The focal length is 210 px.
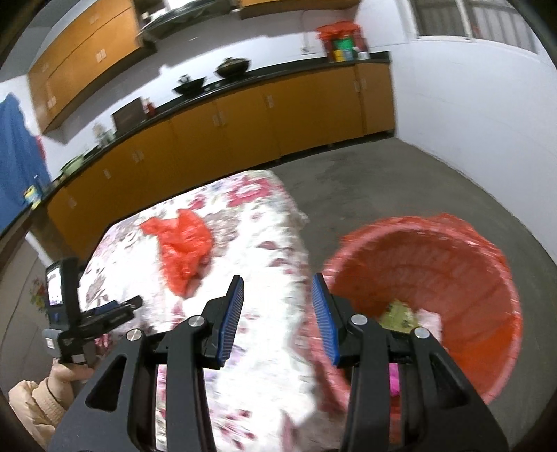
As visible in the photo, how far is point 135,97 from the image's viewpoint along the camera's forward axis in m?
1.532

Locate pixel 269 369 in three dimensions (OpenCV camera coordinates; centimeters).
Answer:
(-0.8, 13.6, 17.2)

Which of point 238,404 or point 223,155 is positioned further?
point 223,155

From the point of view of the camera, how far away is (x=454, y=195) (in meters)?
0.958

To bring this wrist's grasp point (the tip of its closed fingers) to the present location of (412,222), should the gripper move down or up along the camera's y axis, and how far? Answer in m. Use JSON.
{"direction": "up", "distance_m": 0.041}

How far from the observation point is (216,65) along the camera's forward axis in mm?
1560

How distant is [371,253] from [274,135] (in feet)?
5.013

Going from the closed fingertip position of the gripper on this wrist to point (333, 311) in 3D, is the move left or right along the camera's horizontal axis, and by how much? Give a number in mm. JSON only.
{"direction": "right", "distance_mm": 22}

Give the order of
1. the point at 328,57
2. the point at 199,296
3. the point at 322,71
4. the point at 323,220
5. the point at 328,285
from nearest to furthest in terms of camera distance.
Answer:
the point at 328,285 → the point at 199,296 → the point at 323,220 → the point at 322,71 → the point at 328,57

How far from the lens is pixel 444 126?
1.075 meters

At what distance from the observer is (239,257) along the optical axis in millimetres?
304

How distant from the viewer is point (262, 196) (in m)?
0.428

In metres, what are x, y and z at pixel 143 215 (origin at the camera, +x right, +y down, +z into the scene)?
(-0.377, -0.031, 0.520)

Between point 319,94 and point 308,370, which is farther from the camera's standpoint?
point 319,94

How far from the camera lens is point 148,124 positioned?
4.358ft

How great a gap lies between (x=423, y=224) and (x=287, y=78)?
5.052ft

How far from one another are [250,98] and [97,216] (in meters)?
1.806

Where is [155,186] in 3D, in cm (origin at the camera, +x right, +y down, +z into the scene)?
(-106.8, -34.5, 163.4)

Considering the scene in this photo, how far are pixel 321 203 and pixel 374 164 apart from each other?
1.931ft

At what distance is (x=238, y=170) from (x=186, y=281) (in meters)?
1.559

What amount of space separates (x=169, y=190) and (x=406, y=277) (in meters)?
1.844

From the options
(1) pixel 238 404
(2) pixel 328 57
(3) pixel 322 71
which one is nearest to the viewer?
(1) pixel 238 404

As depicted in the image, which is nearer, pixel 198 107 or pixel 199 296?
pixel 199 296

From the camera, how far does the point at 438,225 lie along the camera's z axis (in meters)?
0.250

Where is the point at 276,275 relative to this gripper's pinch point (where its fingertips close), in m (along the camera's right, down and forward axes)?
(-0.003, 0.025, 0.134)

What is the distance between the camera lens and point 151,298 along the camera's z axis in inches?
11.04

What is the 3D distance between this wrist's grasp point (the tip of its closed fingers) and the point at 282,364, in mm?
104
